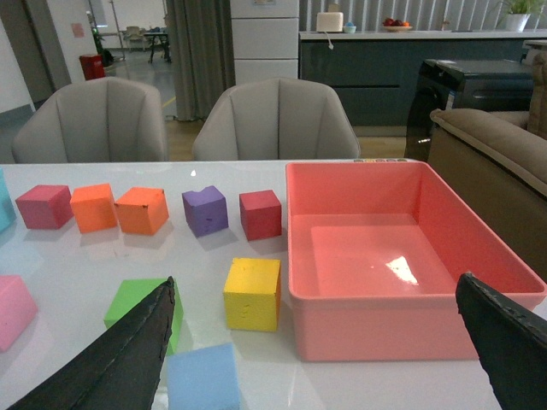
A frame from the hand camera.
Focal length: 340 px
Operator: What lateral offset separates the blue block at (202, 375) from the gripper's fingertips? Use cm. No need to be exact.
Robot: left: 7 centimetres
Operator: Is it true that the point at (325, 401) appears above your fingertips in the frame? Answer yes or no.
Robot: no
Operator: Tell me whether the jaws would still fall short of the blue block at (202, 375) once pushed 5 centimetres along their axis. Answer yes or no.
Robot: yes
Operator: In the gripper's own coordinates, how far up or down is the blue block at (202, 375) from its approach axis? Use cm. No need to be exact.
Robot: down: 20 centimetres
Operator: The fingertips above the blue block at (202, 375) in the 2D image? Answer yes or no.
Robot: yes
